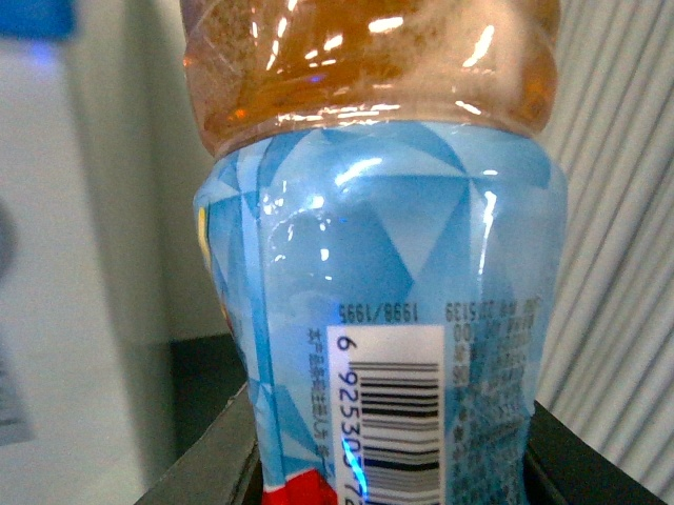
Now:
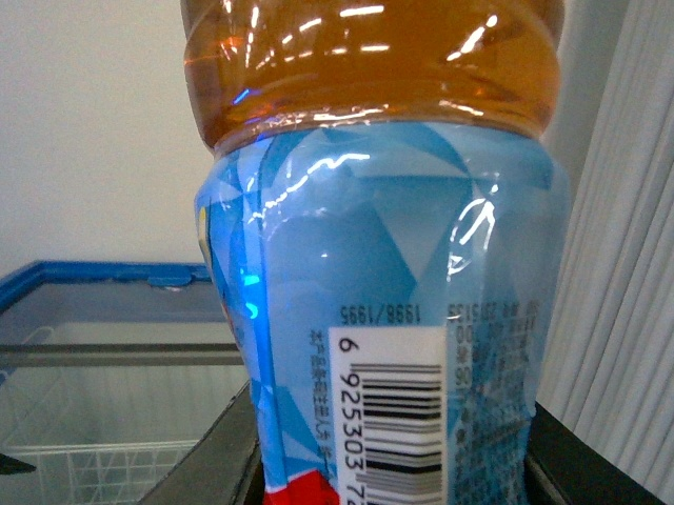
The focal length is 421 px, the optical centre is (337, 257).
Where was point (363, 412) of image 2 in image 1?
moved
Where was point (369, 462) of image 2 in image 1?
moved
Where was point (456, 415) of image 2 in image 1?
moved
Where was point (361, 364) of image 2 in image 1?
moved
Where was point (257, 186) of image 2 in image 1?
moved
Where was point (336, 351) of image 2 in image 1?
moved
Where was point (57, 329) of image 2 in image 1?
out of view
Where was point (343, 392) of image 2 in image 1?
moved
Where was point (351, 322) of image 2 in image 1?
moved
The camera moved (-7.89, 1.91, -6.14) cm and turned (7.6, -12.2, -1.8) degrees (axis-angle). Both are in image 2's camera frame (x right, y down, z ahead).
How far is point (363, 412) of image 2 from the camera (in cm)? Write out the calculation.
Same point in image 1: it moved, so can't triangulate
Estimated depth ~ 5.9 cm
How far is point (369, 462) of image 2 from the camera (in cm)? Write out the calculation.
Same point in image 1: it moved, so can't triangulate
Estimated depth ~ 6.0 cm
